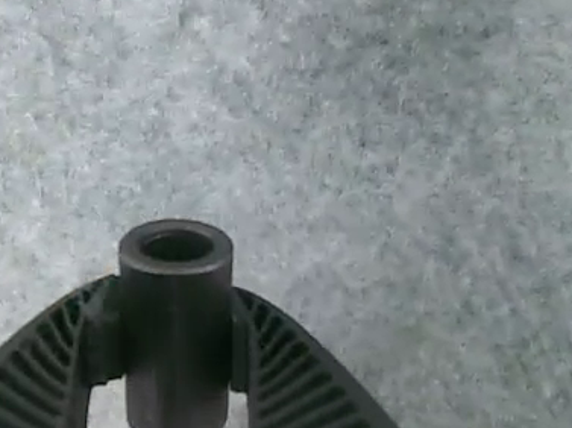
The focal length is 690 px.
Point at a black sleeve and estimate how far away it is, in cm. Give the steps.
Pixel: (175, 357)
Endpoints: (122, 333), (231, 333)
Size in pixels = 231 − 122 = 109 px
True size ≈ 1.9 cm
Depth = focal length × true size ÷ size in pixels = 690 × 1.9 ÷ 109 = 12.0 cm
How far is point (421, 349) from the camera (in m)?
0.238
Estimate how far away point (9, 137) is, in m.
0.273
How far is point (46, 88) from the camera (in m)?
0.271
